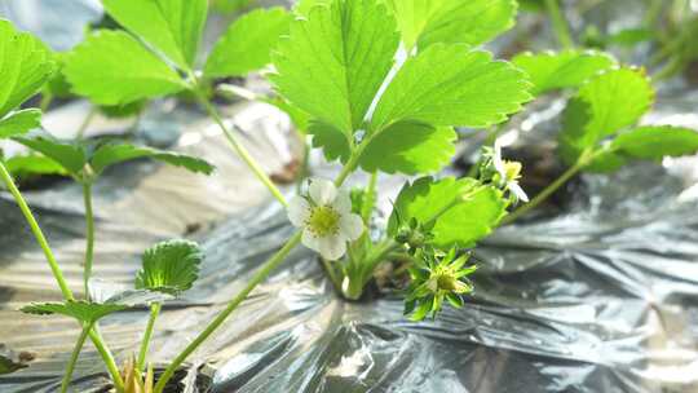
the green leaf at (453, 91) distance from lens:
32.8 cm
the green stem at (235, 142) distance from lens:
40.7 cm
the white strawberry flower at (326, 219) distance from lens:
33.8 cm
the spot at pixel (577, 155) distance from lens:
44.7 cm
